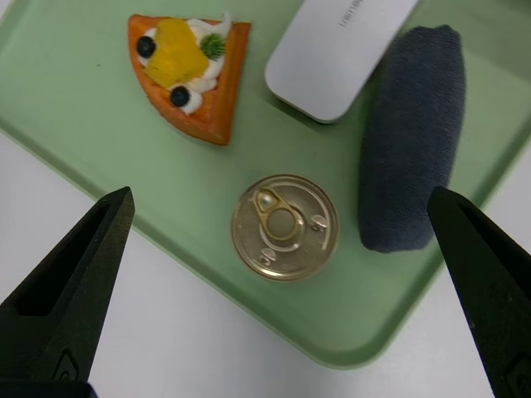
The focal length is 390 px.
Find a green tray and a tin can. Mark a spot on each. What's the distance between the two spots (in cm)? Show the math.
Green tray: pixel (57, 93), depth ≈ 30.8 cm
Tin can: pixel (283, 224), depth ≈ 23.5 cm
Gap across the image ≈ 20.3 cm
Depth gap = 30.8 − 23.5 = 7.3 cm
Total distance = √(gap across the image² + depth gap²) = √(20.3² + 7.3²) = 21.6 cm
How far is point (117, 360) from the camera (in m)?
0.289
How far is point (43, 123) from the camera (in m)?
0.309
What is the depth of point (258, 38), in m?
0.279
